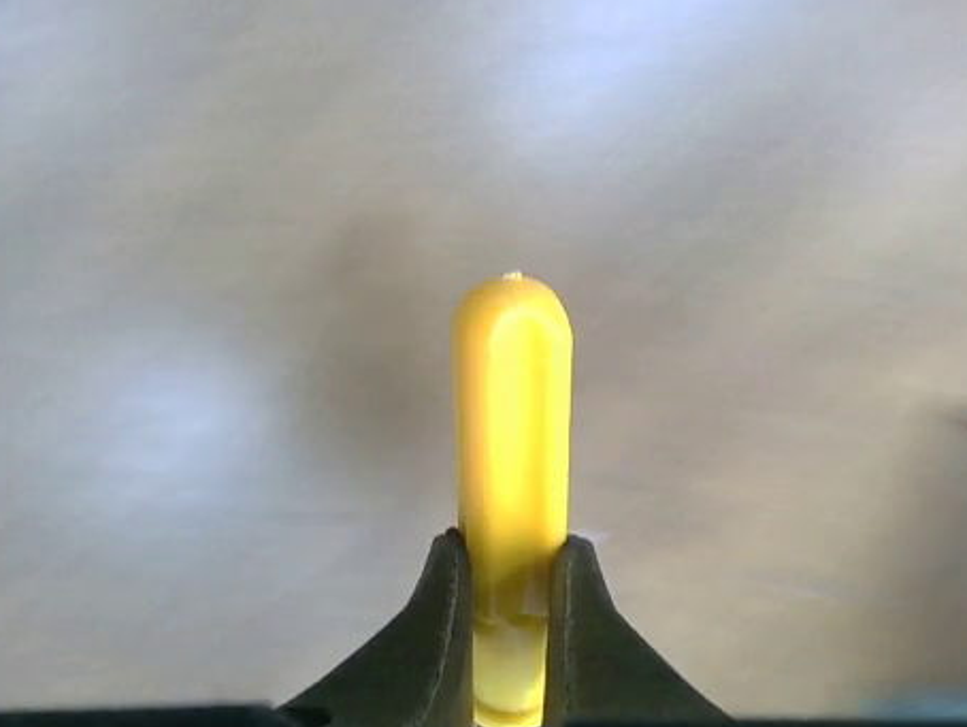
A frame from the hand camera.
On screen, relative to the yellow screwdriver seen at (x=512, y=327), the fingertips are lower.
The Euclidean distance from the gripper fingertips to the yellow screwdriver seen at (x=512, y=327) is 0.052 m.
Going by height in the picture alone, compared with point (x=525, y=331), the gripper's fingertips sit lower.
